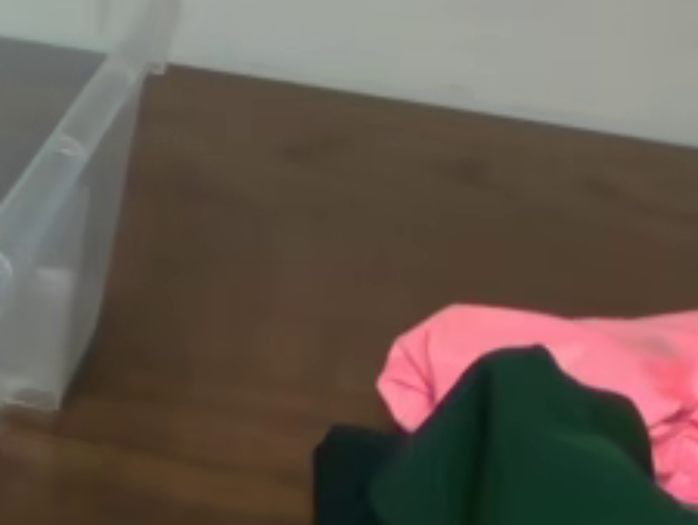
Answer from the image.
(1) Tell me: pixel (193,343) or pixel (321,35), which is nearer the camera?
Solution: pixel (193,343)
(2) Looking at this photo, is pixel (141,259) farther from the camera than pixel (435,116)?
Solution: no
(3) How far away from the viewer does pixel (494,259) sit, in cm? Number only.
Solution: 49.2
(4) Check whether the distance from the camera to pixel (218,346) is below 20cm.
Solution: no
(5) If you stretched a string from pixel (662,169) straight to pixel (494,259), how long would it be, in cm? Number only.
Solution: 17.0
